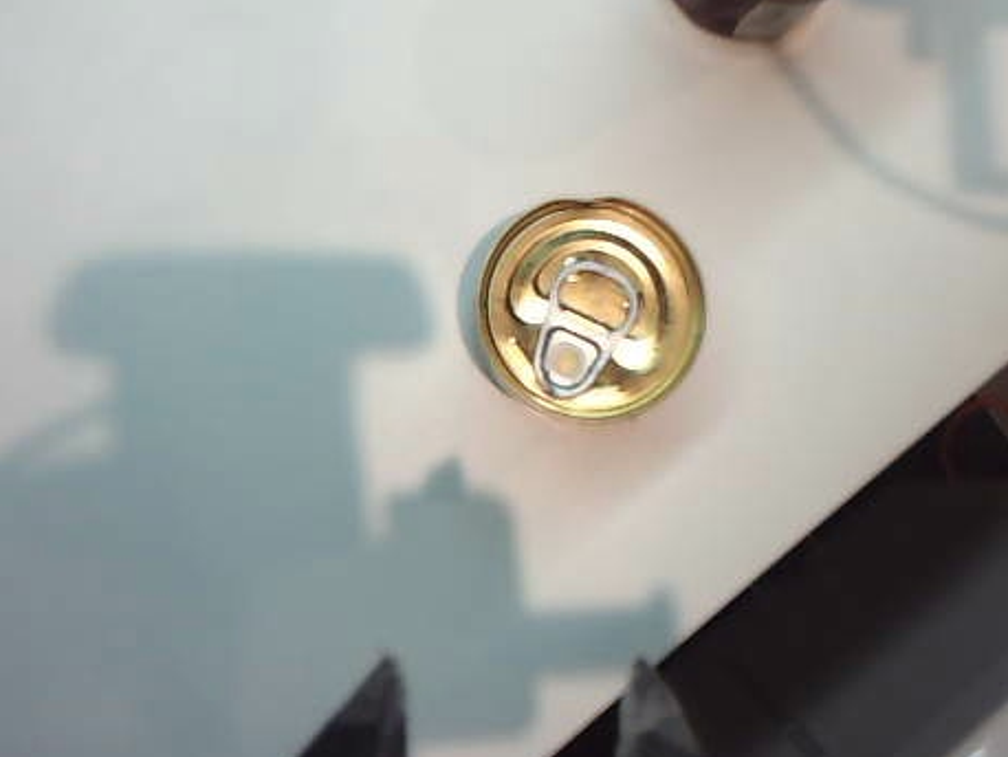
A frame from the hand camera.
grip width for the can at (590, 306) - 53 mm
